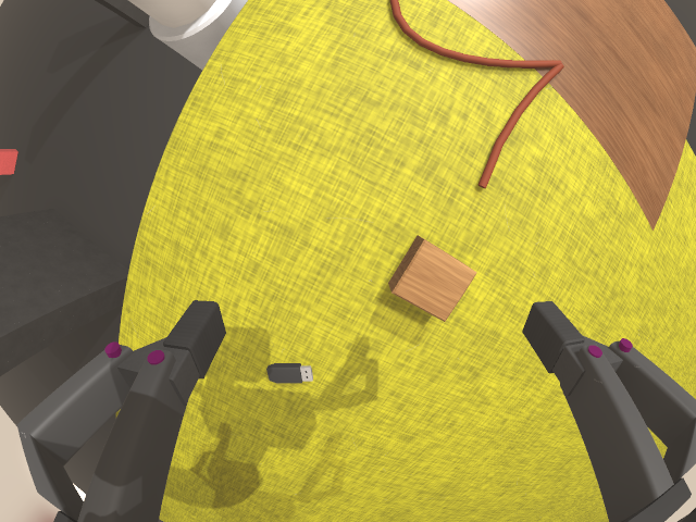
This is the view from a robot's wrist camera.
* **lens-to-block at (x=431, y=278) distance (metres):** 0.193
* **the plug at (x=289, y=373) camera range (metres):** 0.233
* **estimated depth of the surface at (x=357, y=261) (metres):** 0.219
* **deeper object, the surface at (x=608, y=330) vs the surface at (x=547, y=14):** surface at (x=608, y=330)
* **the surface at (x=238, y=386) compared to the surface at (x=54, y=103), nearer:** surface at (x=238, y=386)
